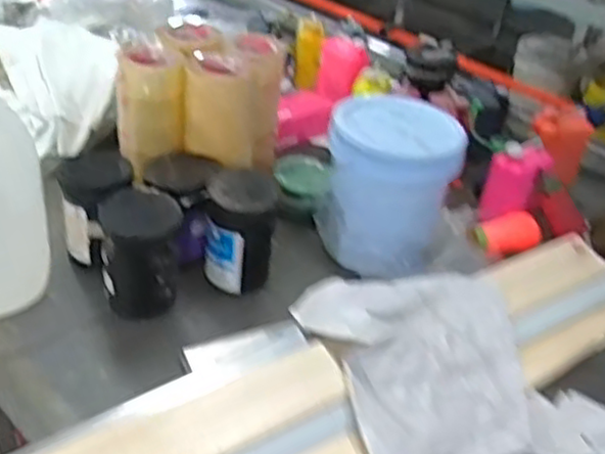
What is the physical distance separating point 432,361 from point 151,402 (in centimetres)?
35.9

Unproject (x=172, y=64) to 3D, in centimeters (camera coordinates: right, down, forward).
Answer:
(-19.4, -24.1, 104.7)

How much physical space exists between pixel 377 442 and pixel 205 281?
0.397m

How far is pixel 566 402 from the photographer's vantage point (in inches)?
37.39

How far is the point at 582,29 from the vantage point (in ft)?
8.672

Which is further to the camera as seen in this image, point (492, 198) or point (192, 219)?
point (492, 198)

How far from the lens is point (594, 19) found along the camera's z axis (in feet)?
8.234

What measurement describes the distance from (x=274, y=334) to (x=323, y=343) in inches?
3.75

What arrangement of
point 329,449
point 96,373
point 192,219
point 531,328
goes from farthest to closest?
point 531,328, point 192,219, point 96,373, point 329,449

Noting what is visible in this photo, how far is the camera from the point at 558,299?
1164 mm

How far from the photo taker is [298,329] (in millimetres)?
943

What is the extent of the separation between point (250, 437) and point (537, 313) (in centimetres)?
59.1

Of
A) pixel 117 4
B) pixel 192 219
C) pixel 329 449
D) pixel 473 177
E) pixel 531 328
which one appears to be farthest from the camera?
pixel 117 4

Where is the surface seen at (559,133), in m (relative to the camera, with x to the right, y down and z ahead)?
(0.474, -0.172, 1.325)

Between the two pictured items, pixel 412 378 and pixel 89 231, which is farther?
pixel 89 231

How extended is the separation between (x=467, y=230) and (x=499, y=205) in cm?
8.8

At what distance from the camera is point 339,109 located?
3.597 ft

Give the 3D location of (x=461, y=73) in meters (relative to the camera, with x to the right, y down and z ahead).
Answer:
(0.327, -0.317, 1.475)

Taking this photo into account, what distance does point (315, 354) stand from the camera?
0.903 meters

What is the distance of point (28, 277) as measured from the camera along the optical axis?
0.945m

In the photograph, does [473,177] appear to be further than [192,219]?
Yes

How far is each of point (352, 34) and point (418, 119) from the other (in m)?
0.576

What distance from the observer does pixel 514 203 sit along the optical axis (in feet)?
4.006
